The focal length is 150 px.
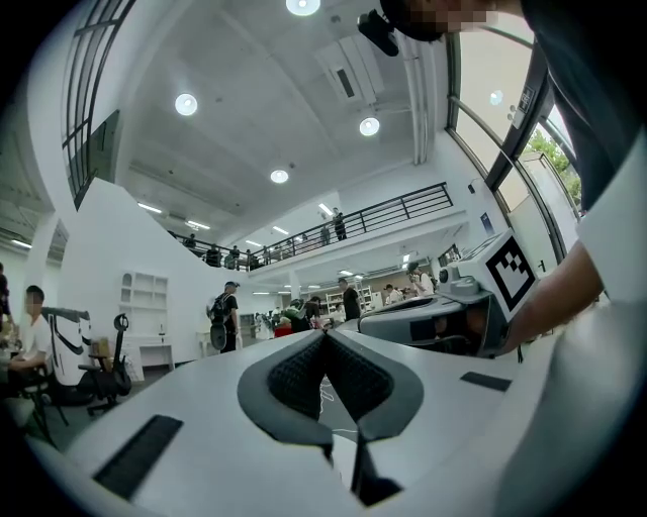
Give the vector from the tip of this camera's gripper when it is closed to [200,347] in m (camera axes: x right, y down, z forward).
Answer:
(-3.485, 2.560, 3.167)

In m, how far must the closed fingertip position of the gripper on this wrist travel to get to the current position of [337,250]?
5.712

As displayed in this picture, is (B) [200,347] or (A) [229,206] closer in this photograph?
(B) [200,347]

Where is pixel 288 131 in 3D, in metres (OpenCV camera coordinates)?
(-1.317, -4.774, 4.838)

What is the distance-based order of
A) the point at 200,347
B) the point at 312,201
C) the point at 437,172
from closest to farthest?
the point at 200,347
the point at 437,172
the point at 312,201

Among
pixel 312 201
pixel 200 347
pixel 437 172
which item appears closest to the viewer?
pixel 200 347

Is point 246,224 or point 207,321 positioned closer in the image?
point 207,321

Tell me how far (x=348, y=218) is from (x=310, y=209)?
11.621ft

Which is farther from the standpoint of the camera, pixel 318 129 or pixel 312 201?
pixel 312 201

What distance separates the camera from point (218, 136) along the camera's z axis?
4.128m

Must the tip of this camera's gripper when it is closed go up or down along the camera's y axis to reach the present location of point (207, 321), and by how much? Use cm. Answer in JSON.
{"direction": "down", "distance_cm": 195.5}

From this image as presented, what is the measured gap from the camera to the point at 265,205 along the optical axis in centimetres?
817.5

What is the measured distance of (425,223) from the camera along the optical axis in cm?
451.1

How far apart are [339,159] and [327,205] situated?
290.2 cm

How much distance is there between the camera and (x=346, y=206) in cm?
643.4

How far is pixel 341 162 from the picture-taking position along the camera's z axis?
6.470 metres

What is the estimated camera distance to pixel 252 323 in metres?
8.932

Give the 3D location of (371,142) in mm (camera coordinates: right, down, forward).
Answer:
(2103, -4945, 5611)

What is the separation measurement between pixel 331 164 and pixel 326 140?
1.283 meters

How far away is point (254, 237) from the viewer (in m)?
10.978

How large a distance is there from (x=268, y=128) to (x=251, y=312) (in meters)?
9.963

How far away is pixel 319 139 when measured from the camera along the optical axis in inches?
211.85

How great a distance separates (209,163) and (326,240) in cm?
608.5

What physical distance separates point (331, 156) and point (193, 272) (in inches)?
274.44

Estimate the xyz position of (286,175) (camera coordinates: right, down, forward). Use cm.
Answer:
(-139.7, -311.4, 539.0)

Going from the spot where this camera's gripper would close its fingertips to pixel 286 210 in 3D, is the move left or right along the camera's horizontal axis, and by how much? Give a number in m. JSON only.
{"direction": "left", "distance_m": 1.915}

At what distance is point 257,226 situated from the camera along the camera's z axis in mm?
8572
